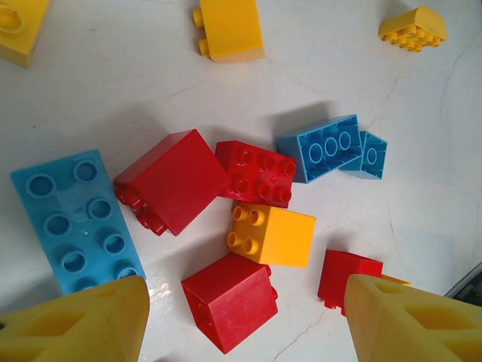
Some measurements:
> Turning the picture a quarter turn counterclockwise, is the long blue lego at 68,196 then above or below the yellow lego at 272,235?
below
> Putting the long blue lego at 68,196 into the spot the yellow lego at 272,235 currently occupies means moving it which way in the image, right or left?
right
